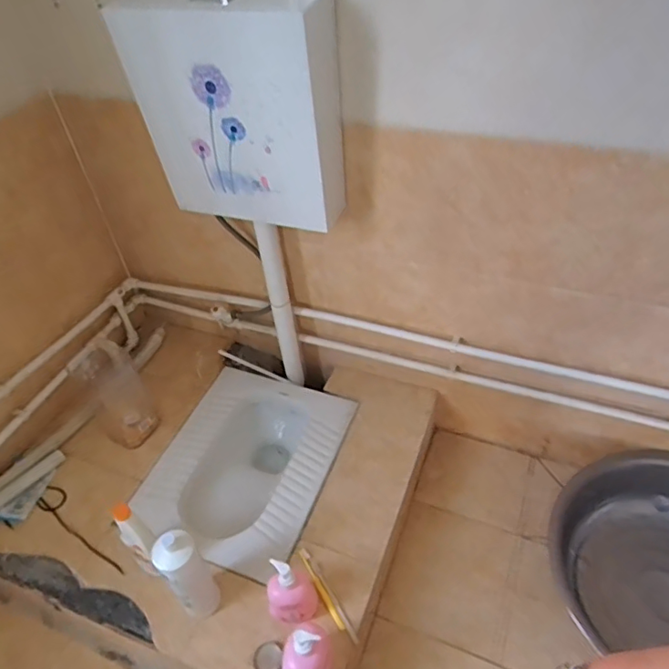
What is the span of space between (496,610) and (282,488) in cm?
56.0

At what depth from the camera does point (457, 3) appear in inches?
33.51

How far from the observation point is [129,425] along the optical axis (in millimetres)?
1416

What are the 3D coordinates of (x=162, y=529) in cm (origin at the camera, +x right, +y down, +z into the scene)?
(-41.4, 46.9, 130.0)

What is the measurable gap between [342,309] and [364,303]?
67 mm

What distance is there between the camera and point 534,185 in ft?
3.249

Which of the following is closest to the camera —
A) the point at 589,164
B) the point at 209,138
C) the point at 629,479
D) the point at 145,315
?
the point at 589,164

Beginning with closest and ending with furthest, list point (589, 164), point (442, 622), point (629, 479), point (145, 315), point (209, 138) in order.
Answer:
1. point (589, 164)
2. point (209, 138)
3. point (442, 622)
4. point (629, 479)
5. point (145, 315)

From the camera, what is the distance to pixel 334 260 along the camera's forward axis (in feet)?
4.275

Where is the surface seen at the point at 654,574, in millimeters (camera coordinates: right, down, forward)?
(762, 571, 1283)

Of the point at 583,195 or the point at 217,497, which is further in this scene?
the point at 217,497

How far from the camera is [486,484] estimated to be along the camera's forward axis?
1.491m

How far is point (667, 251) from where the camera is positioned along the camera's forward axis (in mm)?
1005

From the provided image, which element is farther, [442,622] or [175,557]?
[442,622]

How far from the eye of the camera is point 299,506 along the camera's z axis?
1.262 metres

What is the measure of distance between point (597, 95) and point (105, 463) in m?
1.410

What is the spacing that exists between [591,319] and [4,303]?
4.478 feet

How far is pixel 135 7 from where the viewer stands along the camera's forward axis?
0.912 meters

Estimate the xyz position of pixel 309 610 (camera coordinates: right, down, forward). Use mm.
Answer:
(-50, 545, 1066)

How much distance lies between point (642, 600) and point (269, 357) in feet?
3.747

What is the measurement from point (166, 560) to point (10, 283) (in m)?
0.821

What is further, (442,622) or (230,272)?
(230,272)

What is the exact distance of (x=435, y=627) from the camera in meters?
1.224
